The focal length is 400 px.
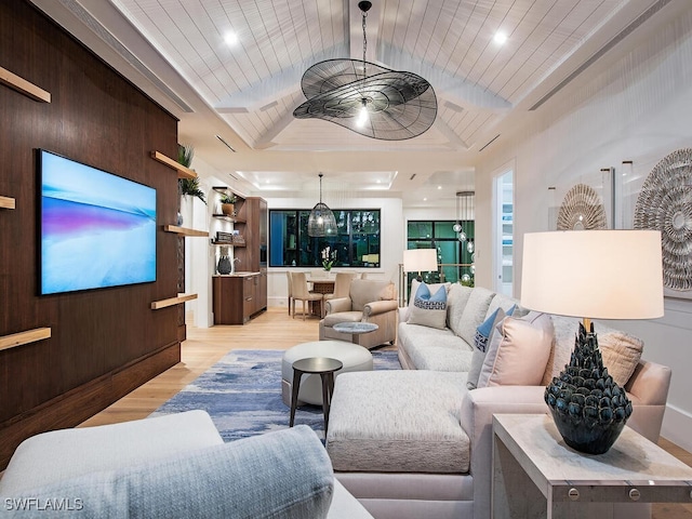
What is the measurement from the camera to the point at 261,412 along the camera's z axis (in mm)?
2904

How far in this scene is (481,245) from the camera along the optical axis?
610 cm

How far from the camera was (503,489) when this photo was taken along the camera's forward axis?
1.55 metres

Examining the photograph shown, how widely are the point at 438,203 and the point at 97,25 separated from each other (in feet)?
29.9

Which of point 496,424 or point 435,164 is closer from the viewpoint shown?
point 496,424

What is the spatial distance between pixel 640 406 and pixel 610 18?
2.34 metres

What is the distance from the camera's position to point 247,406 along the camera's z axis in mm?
3037

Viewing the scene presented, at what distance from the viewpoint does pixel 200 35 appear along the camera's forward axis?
10.2ft

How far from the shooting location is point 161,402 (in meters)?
3.13

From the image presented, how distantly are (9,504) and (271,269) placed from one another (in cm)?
901

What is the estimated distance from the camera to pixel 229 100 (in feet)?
13.1

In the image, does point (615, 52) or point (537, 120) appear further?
point (537, 120)

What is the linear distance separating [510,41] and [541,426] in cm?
307

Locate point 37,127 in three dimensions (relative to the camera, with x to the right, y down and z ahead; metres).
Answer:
(-1.83, -0.79, 2.38)

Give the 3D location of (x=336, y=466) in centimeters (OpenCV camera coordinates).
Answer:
(-4, 85, 164)

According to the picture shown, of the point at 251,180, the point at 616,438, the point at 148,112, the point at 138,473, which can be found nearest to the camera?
the point at 138,473

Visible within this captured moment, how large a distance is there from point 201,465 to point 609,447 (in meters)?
1.31

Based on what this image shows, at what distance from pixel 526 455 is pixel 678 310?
1.97 m

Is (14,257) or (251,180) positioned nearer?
(14,257)

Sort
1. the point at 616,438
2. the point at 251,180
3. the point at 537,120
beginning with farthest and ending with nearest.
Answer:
the point at 251,180, the point at 537,120, the point at 616,438

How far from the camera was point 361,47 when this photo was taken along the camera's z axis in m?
3.85

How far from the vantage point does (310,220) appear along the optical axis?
7.96m

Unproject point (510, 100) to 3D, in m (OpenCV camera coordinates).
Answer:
(1.64, -1.58, 3.98)
